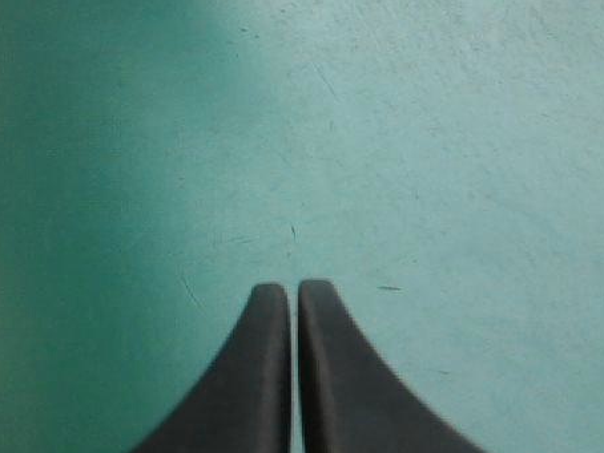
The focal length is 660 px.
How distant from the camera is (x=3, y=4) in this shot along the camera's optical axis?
40.9 centimetres

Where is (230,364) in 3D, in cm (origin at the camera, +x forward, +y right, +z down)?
(9.0, -0.9, 1.8)

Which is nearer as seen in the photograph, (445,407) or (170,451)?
(170,451)

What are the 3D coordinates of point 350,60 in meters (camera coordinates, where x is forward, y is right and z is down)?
(0.374, 0.028, -0.096)

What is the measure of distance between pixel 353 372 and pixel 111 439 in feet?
0.670

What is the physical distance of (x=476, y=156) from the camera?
33.2 centimetres

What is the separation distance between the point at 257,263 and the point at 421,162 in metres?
0.098

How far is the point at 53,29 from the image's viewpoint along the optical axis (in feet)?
1.295

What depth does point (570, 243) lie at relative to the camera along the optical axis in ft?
1.001

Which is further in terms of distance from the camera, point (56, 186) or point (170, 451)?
point (56, 186)

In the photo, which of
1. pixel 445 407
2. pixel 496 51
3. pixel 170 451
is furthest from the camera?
pixel 496 51

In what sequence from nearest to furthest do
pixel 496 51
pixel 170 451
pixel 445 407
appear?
pixel 170 451, pixel 445 407, pixel 496 51

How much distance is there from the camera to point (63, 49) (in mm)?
385

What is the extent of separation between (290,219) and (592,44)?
0.207m

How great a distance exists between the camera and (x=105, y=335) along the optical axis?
11.26 inches

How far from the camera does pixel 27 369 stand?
0.279 m

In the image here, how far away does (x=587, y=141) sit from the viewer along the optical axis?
335 mm

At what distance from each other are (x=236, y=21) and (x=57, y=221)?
166 mm

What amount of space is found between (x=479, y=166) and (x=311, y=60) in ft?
0.379

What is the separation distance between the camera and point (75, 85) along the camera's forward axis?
0.368 m

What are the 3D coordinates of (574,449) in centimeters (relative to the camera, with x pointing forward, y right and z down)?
(25.9, 10.1, 8.2)

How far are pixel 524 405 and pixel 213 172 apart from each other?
0.574ft

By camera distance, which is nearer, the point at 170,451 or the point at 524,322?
the point at 170,451
